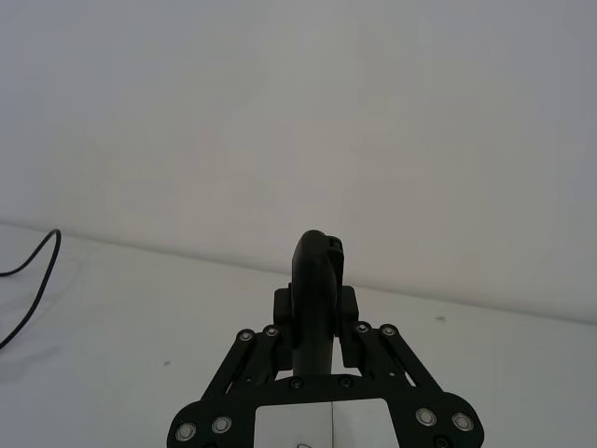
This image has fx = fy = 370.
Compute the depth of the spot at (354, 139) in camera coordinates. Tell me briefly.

Along the camera's viewing axis, the spot at (354, 139) is 40.7 cm out.

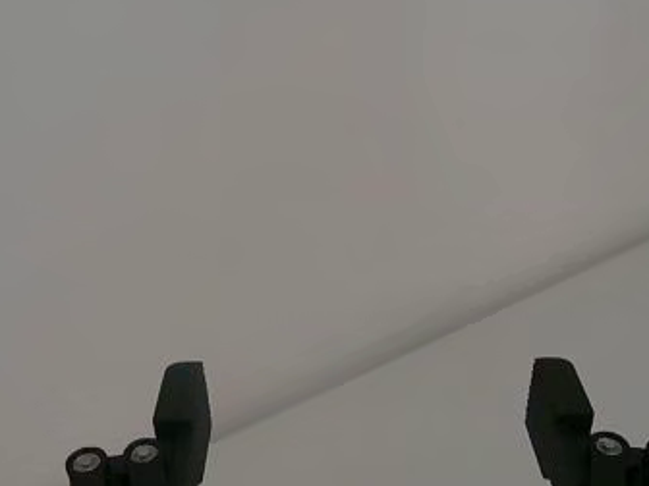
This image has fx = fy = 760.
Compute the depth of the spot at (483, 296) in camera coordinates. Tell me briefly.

Along the camera's viewing axis, the spot at (483, 296) is 47.7 cm out.

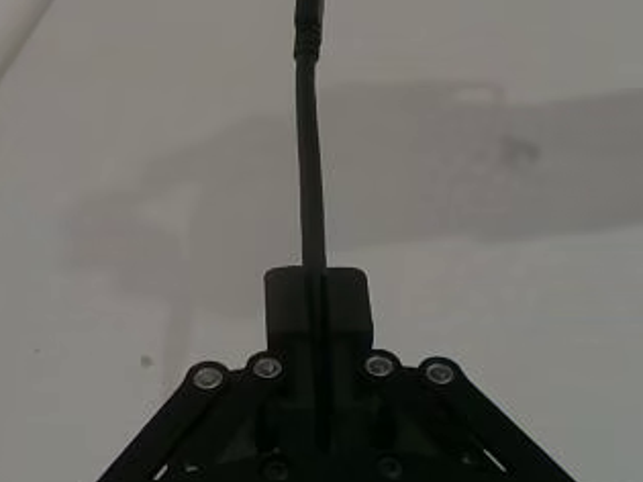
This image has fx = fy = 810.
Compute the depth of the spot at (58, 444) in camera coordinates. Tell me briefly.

Along the camera's viewing axis, the spot at (58, 444) is 33.5 cm out.

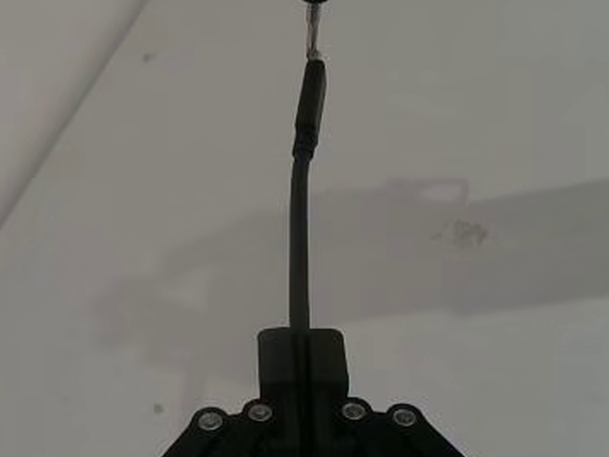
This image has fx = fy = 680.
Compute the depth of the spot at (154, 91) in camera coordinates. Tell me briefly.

Along the camera's viewing axis, the spot at (154, 91) is 51.2 cm out.

